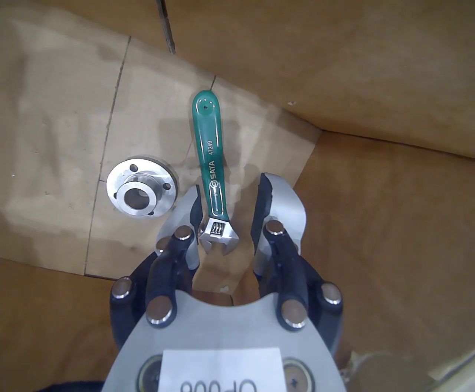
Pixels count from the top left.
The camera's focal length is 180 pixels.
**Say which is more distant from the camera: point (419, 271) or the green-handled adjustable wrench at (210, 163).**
The green-handled adjustable wrench at (210, 163)

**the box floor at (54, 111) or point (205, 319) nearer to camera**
Point (205, 319)

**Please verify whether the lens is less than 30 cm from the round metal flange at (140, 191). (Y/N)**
Y

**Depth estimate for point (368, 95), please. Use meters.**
0.06 m

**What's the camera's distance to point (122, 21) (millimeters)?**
90 mm

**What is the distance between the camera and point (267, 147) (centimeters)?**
16 cm

